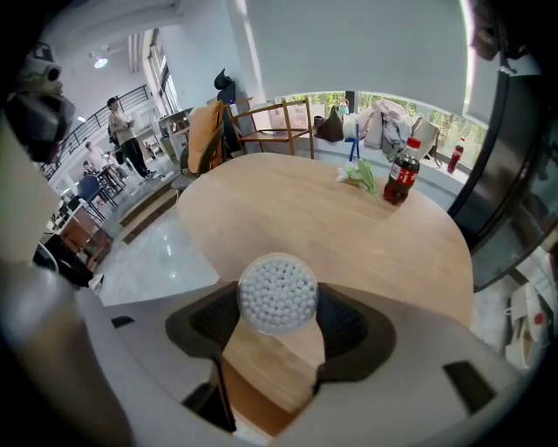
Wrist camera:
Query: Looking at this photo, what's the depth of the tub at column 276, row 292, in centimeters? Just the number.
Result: 8.8
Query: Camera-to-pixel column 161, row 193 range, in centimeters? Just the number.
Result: 139.1
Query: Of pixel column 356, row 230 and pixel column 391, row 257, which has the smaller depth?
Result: pixel column 391, row 257
